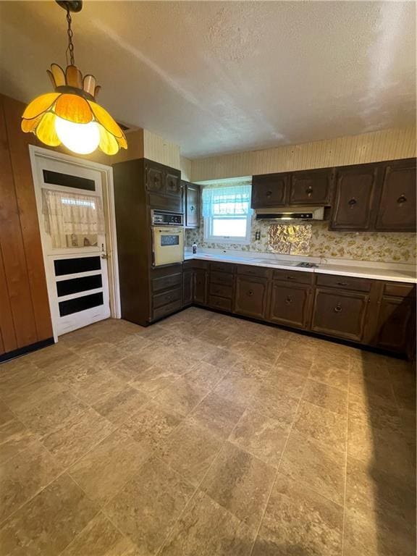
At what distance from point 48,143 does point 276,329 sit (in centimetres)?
317

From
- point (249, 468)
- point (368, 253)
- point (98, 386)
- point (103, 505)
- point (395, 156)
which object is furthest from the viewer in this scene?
point (368, 253)

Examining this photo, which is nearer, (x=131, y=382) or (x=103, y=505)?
(x=103, y=505)

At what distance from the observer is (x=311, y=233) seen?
343 centimetres

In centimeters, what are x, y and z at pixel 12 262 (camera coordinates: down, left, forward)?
(-16, 202, 235)

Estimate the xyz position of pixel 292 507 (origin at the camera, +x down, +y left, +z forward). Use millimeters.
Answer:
(1223, -446, 1214)

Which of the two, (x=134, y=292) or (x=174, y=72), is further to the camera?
(x=134, y=292)

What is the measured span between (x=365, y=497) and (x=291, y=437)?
462 mm

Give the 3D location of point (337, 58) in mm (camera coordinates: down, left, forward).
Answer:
(-1481, -866, 1533)

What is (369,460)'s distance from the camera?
147 cm

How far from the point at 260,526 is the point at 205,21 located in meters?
2.71

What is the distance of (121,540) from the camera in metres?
1.06

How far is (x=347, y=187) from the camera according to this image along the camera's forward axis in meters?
2.85

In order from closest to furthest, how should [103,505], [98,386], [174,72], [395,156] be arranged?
[103,505], [174,72], [98,386], [395,156]

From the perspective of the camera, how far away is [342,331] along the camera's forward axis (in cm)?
286

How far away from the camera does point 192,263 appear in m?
3.91

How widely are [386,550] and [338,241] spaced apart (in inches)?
118

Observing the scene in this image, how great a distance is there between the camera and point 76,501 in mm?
1212

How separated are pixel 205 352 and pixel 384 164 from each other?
3011 mm

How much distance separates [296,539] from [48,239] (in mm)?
3268

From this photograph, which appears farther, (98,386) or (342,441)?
(98,386)

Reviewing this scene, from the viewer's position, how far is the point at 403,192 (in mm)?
2582

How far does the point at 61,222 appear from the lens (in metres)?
2.77
